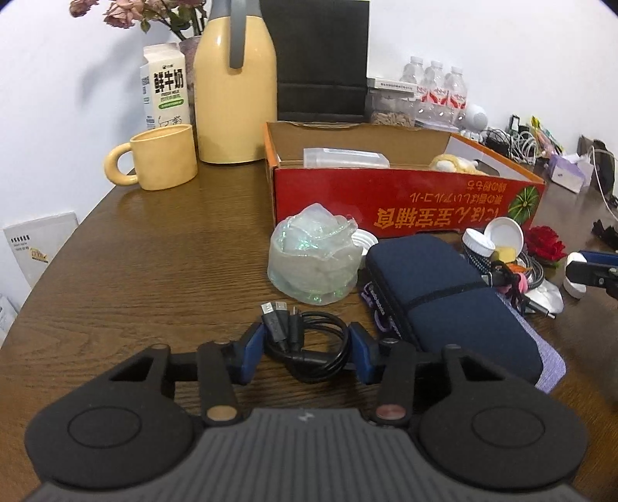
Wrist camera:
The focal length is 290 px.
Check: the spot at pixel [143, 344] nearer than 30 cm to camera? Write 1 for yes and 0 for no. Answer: 1
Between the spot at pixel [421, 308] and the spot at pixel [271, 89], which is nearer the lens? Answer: the spot at pixel [421, 308]
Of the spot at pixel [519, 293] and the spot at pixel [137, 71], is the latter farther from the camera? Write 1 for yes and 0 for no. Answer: 1
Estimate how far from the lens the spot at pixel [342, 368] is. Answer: approximately 14.1 cm
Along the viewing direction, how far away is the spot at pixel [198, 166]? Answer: approximately 43.6 cm
